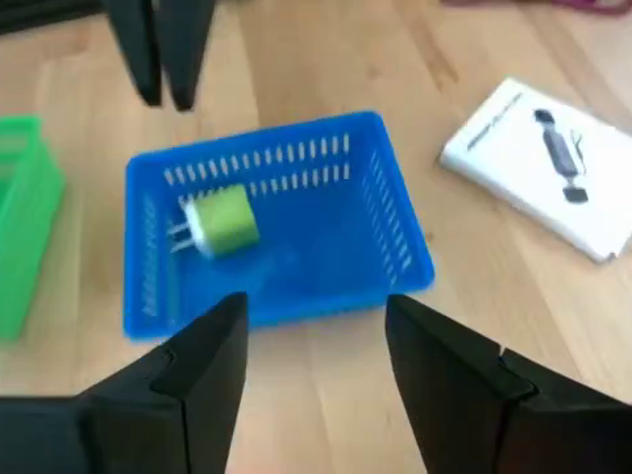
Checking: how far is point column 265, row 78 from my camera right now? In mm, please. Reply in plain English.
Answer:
About 352 millimetres.
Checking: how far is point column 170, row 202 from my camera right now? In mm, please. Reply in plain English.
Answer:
About 267 millimetres.
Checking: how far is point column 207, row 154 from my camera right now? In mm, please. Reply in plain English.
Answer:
About 254 millimetres.
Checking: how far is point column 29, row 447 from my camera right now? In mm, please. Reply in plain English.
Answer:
About 35 millimetres.
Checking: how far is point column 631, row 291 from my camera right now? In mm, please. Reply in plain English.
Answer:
About 258 millimetres.
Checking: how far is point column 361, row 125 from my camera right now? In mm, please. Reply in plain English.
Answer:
About 257 millimetres.
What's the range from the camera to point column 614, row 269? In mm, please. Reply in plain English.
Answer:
Looks like 264 millimetres.
